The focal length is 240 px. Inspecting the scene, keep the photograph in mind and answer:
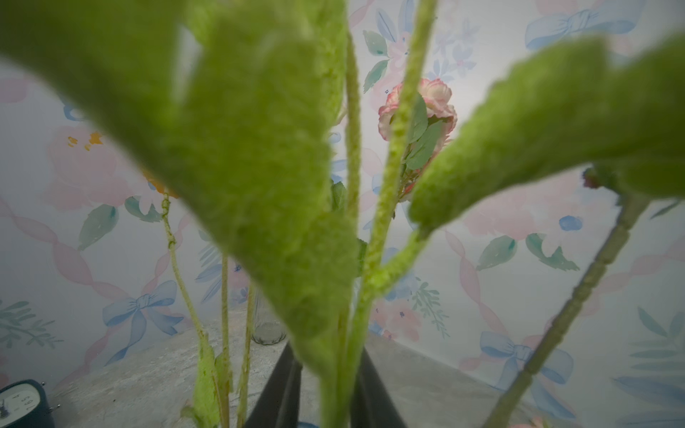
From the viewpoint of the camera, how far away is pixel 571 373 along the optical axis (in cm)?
44.0

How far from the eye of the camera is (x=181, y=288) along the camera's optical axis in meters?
0.599

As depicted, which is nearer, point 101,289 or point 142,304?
point 101,289

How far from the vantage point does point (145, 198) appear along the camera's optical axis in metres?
0.516

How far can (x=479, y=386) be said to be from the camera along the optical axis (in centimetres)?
48.6

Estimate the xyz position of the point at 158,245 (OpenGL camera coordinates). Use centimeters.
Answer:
(-38.2, -6.9, -55.4)

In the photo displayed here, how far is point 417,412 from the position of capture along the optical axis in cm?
41.8

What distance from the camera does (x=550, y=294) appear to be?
0.452 metres

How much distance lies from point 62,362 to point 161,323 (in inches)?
6.62

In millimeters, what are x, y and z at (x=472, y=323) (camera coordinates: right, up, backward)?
(328, -227, -527)

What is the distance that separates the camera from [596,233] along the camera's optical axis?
1.359 feet

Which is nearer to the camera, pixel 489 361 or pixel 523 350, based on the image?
pixel 523 350

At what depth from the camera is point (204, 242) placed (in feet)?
2.131

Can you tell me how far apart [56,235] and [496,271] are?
83.3 centimetres

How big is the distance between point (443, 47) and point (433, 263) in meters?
0.461

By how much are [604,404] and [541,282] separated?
0.205m

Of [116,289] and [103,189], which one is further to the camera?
[116,289]

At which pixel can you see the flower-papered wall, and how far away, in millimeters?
[482,55], 494 millimeters
